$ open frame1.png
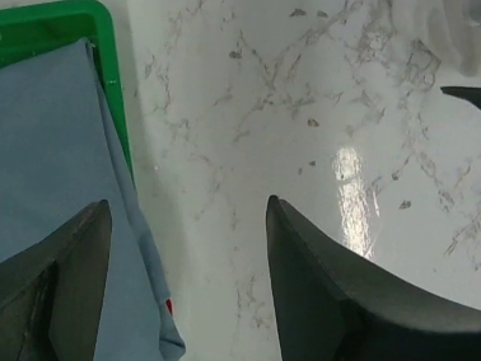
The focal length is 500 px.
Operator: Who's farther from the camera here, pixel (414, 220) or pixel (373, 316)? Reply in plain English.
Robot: Looks like pixel (414, 220).
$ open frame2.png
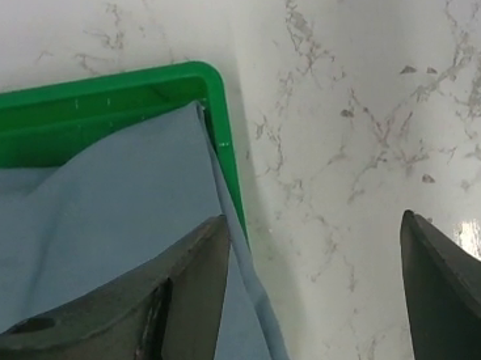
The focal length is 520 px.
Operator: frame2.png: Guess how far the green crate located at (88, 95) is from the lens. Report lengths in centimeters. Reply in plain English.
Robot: About 37.4 centimetres.
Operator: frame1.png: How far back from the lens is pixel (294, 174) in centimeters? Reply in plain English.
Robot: 42.3 centimetres from the camera.
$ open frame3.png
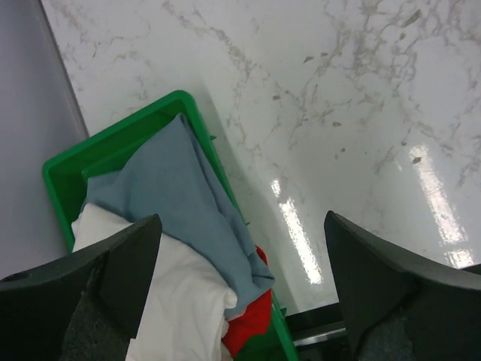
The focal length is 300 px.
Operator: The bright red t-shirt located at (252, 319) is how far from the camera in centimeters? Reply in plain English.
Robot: 32.3 centimetres from the camera.
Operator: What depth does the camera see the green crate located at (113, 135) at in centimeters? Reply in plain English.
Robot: The camera is 38.7 centimetres from the green crate located at (113, 135).
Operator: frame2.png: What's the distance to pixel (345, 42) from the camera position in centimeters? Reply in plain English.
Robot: The depth is 41.5 centimetres.
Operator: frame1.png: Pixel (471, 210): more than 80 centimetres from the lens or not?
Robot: Nope
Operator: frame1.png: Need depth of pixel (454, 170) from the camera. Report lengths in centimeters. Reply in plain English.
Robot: Approximately 43.7 centimetres.
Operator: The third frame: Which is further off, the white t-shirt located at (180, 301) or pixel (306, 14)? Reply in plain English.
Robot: Pixel (306, 14), I'd say.
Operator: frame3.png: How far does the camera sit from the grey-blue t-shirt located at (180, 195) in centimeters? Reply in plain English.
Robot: It's about 33.2 centimetres away.
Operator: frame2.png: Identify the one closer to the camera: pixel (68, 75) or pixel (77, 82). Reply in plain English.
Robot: Pixel (77, 82), by the look of it.
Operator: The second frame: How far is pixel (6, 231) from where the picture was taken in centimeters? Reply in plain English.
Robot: 36.6 centimetres.
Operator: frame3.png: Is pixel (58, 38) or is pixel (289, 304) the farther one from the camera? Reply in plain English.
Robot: Pixel (58, 38) sits farther back.
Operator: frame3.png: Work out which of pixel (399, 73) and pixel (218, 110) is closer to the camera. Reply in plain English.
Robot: Pixel (399, 73).
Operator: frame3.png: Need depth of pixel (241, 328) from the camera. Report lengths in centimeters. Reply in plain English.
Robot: The depth is 33.6 centimetres.
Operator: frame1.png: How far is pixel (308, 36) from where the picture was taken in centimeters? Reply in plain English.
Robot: Roughly 41.3 centimetres.
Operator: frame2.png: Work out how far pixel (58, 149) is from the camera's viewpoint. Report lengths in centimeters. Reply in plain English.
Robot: I'd say 43.3 centimetres.
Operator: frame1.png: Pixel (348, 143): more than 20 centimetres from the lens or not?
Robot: Yep
